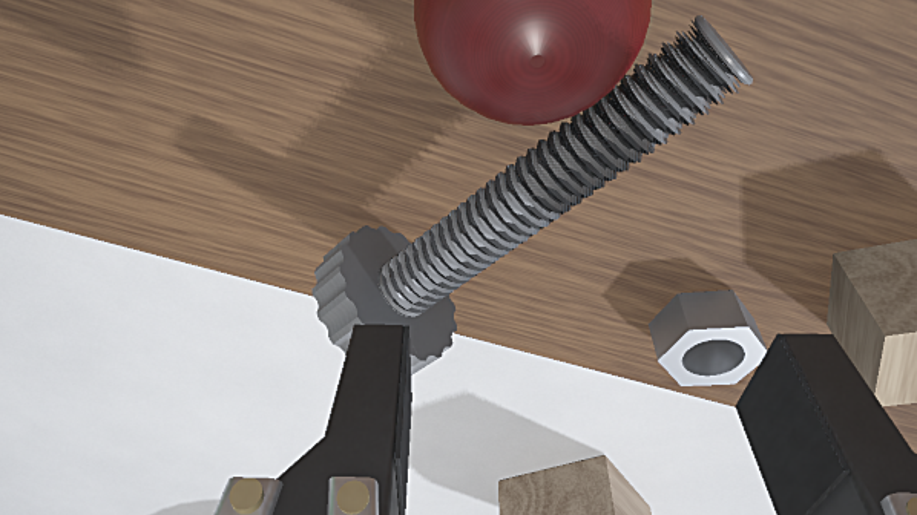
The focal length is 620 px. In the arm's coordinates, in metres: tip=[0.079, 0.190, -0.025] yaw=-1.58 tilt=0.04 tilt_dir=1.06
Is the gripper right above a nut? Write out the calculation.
Nut: pixel (703, 324)
Spot straight below the gripper: (556, 202)
Gap right in the picture ≈ 0.041 m
Gap up in the picture ≈ -0.031 m
Picture right, in the arm's axes = (cos(yaw), sin(yaw)) = (cos(-1.58), sin(-1.58)) = (-0.009, -1.000)
Picture up, in the arm's axes = (-sin(yaw), cos(yaw)) = (1.000, -0.009)
Move = gap right × picture right + gap up × picture up = 0.041 × (-0.009, -1.000) + (-0.031) × (1.000, -0.009) = (-0.031, -0.041) m
Target = tip + move = (0.079, 0.190) + (-0.031, -0.041) = (0.048, 0.149) m
Length of the move = √((-0.031)² + (-0.041)²) = 0.051 m
Lined up (within 0.02 m)? 0.051 ≥ 0.02, so no
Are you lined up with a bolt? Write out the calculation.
Bolt: pixel (520, 198)
Spot straight below the gripper: (556, 202)
Gap right in the picture ≈ -0.012 m
Gap up in the picture ≈ 0.020 m
Picture right, in the arm's axes = (cos(yaw), sin(yaw)) = (cos(-1.58), sin(-1.58)) = (-0.009, -1.000)
Picture up, in the arm's axes = (-sin(yaw), cos(yaw)) = (1.000, -0.009)
Move = gap right × picture right + gap up × picture up = -0.012 × (-0.009, -1.000) + 0.020 × (1.000, -0.009) = (0.020, 0.012) m
Target = tip + move = (0.079, 0.190) + (0.020, 0.012) = (0.099, 0.202) m
Length of the move = √(0.020² + 0.012²) = 0.023 m
Lined up (within 0.02 m)? 0.023 ≥ 0.02, so no
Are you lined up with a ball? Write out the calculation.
Ball: pixel (532, 0)
Spot straight below the gripper: (556, 202)
Gap right in the picture ≈ -0.016 m
Gap up in the picture ≈ 0.067 m
Picture right, in the arm's axes = (cos(yaw), sin(yaw)) = (cos(-1.58), sin(-1.58)) = (-0.009, -1.000)
Picture up, in the arm's axes = (-sin(yaw), cos(yaw)) = (1.000, -0.009)
Move = gap right × picture right + gap up × picture up = -0.016 × (-0.009, -1.000) + 0.067 × (1.000, -0.009) = (0.067, 0.015) m
Target = tip + move = (0.079, 0.190) + (0.067, 0.015) = (0.146, 0.205) m
Length of the move = √(0.067² + 0.015²) = 0.069 m
Lined up (within 0.02 m)? 0.069 ≥ 0.02, so no
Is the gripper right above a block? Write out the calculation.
Block: pixel (877, 316)
Spot straight below the gripper: (556, 202)
Gap right in the picture ≈ 0.074 m
Gap up in the picture ≈ -0.013 m
Picture right, in the arm's axes = (cos(yaw), sin(yaw)) = (cos(-1.58), sin(-1.58)) = (-0.009, -1.000)
Picture up, in the arm's axes = (-sin(yaw), cos(yaw)) = (1.000, -0.009)
Move = gap right × picture right + gap up × picture up = 0.074 × (-0.009, -1.000) + (-0.013) × (1.000, -0.009) = (-0.014, -0.074) m
Target = tip + move = (0.079, 0.190) + (-0.014, -0.074) = (0.065, 0.116) m
Length of the move = √((-0.014)² + (-0.074)²) = 0.075 m
Lined up (within 0.02 m)? 0.075 ≥ 0.02, so no
